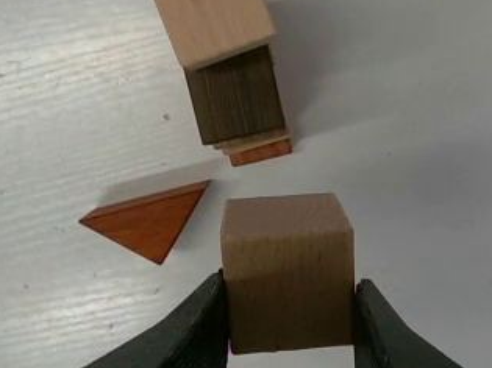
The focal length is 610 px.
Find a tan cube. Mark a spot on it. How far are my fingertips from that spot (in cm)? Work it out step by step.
Where the fingertips would meet: at (292, 284), depth ≈ 14.9 cm
Tan cube: at (285, 245), depth ≈ 13.7 cm
Ahead = object depth − fingertip depth = 13.7 − 14.9 = -1.2 cm
Right of the fingertips ≈ -0.1 cm
Down from the fingertips ≈ -1.0 cm
Distance = √(ahead² + right² + down²) = √((-1.2)² + (-0.1)² + (-1.0)²) = 1.6 cm
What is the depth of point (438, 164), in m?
0.309
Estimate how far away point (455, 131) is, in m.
0.306
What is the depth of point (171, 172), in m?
0.299
